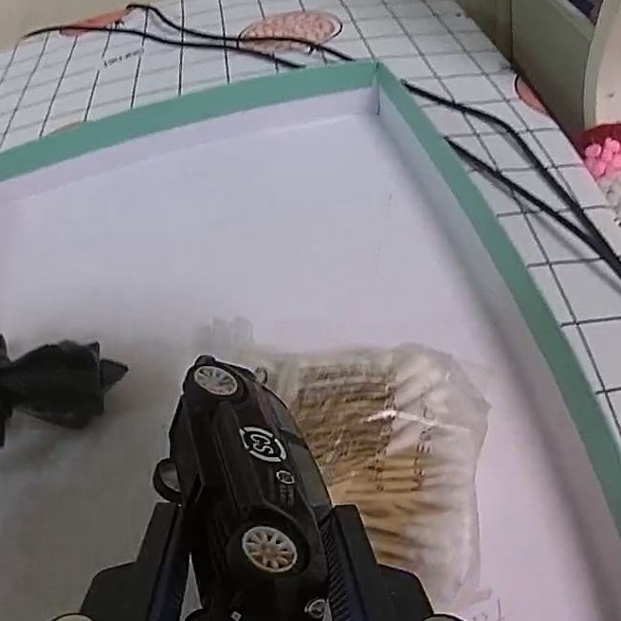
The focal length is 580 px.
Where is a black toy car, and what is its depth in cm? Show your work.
Position in the image: (240, 470)
Endpoints: (189, 527), (330, 505)
Span in the image = √((330 − 189)² + (527 − 505)²) = 143 px
Actual span ≈ 2.8 cm
Distance = focal length × actual span / span in the image = 580 × 2.8 / 143 = 11.4 cm
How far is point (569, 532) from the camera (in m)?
0.149
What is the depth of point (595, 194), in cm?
22.1
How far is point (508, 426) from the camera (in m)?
0.172
